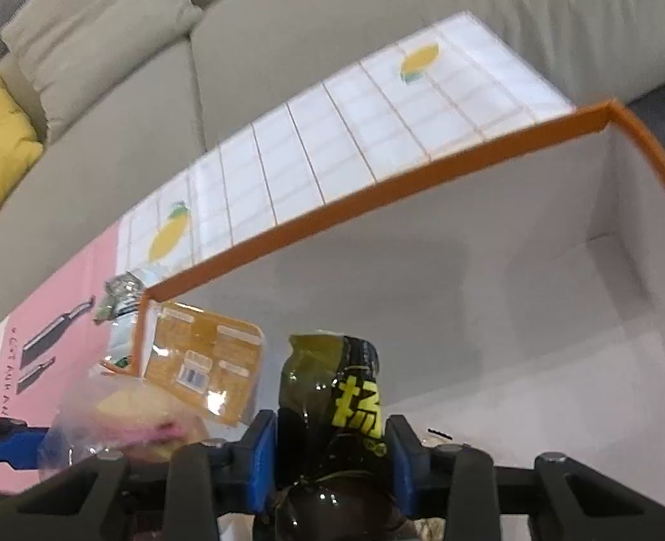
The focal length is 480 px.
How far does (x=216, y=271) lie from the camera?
0.893 feet

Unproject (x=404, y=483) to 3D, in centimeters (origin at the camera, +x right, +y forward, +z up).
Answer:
(1.5, 9.3, -4.5)

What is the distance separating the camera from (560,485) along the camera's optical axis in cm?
7.2

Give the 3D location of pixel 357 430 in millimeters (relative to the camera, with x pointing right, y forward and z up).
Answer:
(6, 118, -41)

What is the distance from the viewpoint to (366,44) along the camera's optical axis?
551 millimetres

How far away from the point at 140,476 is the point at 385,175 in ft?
1.161

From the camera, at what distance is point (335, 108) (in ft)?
1.623

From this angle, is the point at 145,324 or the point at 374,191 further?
the point at 145,324

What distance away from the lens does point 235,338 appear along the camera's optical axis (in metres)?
0.187

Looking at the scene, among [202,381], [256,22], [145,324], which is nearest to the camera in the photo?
[202,381]

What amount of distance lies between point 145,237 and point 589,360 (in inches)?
18.94

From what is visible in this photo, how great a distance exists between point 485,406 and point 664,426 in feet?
0.356

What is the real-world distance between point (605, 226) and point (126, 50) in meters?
0.960

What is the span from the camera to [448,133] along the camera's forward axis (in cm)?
39.8

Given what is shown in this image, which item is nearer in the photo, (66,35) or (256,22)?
(256,22)

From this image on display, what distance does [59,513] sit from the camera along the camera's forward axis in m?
0.067

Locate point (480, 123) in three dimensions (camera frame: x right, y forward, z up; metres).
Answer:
(0.127, 0.387, 0.129)

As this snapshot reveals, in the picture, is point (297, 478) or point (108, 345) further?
point (108, 345)

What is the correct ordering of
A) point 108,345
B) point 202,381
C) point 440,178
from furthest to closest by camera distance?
point 108,345, point 440,178, point 202,381

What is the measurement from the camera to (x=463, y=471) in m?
0.082

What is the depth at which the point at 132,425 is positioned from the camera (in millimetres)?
157

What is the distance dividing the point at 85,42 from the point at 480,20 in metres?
0.825

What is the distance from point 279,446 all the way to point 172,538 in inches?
2.49
